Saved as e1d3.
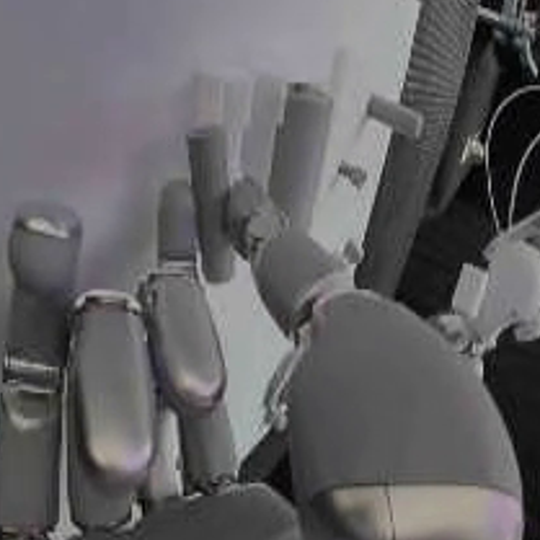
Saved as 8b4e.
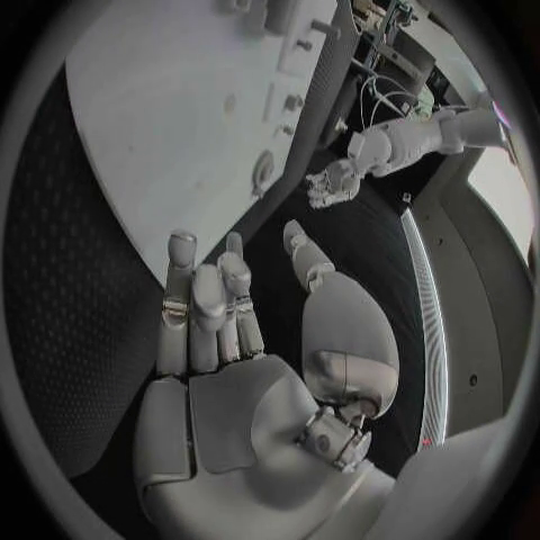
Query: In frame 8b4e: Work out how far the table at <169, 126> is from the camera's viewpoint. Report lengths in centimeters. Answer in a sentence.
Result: The table at <169, 126> appears at a camera distance of 8.2 cm.
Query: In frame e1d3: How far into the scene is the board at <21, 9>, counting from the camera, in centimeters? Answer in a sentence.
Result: The photo places the board at <21, 9> at a depth of 7.0 cm.
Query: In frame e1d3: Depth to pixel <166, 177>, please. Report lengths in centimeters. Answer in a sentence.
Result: The camera's distance to pixel <166, 177> comes out to 13.6 cm.
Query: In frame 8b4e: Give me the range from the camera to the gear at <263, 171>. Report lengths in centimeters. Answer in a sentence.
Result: From the lens, the gear at <263, 171> is about 26.1 cm away.
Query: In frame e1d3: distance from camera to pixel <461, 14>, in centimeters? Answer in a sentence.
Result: The camera depth at pixel <461, 14> is 44.6 cm.
